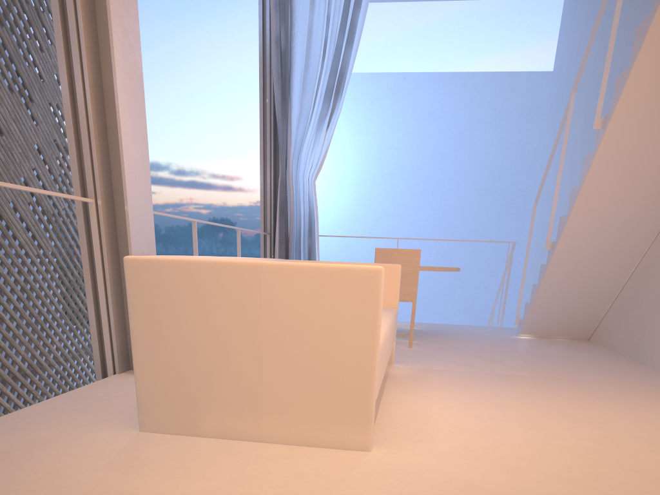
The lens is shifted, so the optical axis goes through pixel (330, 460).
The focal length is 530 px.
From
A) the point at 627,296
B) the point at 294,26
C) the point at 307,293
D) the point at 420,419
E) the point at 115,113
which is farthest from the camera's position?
the point at 294,26

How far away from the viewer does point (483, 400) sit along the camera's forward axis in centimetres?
150

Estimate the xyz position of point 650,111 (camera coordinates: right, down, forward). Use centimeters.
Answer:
(101, -110, 168)

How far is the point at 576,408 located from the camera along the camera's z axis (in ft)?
4.75

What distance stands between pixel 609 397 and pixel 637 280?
103 cm

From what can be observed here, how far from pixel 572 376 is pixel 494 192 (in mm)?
7778

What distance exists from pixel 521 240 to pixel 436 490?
352 inches

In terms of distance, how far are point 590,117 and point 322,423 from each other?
10.9 ft

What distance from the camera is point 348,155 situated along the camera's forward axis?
8.50 meters

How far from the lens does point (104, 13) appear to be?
137 centimetres

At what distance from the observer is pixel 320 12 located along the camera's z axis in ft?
9.10

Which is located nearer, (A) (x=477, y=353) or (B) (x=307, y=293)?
(B) (x=307, y=293)

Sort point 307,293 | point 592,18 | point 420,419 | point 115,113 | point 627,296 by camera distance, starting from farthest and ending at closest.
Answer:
1. point 592,18
2. point 627,296
3. point 115,113
4. point 420,419
5. point 307,293

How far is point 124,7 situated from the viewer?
4.45 feet

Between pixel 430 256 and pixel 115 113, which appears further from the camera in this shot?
pixel 430 256

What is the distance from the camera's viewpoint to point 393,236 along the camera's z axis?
8814 millimetres

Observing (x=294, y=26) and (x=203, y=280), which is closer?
(x=203, y=280)

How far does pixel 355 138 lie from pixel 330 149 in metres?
0.42

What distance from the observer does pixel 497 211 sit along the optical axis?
8.45 meters

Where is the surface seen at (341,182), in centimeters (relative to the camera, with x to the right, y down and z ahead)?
(18, -455, 865)

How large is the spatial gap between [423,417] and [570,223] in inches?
54.8

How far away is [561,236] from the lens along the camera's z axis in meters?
2.20

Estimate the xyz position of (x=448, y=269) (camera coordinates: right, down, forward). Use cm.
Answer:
(55, -89, 247)
